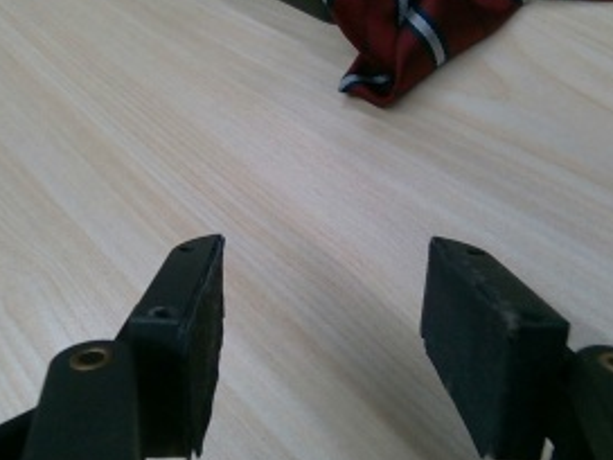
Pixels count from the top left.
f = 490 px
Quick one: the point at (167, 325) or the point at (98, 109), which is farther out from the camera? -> The point at (98, 109).
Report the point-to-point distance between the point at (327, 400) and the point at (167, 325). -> 3.4 inches.
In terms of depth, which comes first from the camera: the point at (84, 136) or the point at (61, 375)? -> The point at (61, 375).
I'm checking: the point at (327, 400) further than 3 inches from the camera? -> Yes.
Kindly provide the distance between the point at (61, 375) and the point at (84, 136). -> 6.3 inches.
